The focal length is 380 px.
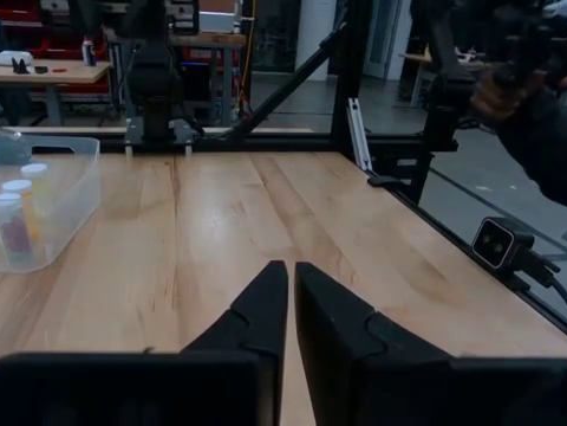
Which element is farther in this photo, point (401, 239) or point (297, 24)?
point (297, 24)

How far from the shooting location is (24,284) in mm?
340

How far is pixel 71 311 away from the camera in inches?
12.42

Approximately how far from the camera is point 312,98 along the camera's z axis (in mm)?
3672

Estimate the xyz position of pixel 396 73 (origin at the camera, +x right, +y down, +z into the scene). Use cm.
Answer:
(147.0, -182.0, 510.5)

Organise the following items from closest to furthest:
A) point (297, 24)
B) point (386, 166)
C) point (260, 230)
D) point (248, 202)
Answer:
point (260, 230) < point (248, 202) < point (386, 166) < point (297, 24)

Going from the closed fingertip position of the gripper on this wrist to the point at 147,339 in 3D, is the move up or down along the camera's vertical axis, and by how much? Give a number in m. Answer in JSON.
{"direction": "down", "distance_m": 0.080}

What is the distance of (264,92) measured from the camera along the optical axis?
469.3 centimetres

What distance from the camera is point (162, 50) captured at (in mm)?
620

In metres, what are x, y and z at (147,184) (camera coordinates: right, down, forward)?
(-0.208, -0.044, 0.571)

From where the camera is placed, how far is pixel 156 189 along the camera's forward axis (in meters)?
0.556

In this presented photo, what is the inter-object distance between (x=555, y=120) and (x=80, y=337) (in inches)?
22.29

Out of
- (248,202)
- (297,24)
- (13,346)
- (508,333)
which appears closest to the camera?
(13,346)

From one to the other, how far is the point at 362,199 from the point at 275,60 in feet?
16.030

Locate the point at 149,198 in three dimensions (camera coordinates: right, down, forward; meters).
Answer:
(-0.190, -0.021, 0.530)

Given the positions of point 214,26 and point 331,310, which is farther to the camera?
point 214,26

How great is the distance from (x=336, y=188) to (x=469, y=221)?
194.9 centimetres

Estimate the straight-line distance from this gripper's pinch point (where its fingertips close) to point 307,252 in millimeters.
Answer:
329

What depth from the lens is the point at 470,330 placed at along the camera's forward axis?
0.347 metres

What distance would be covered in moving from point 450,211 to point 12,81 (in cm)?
262.4

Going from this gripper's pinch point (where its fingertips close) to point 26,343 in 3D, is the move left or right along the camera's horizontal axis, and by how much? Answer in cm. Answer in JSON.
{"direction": "left", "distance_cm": 20.1}

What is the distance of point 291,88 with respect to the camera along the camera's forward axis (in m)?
0.728

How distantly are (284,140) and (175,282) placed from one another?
47.3 centimetres

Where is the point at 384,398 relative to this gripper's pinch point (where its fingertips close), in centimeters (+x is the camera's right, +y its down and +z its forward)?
(1.0, 0.4, -5.9)

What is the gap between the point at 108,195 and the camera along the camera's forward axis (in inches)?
20.71

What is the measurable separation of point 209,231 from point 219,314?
149 mm

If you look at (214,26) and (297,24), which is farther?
(297,24)
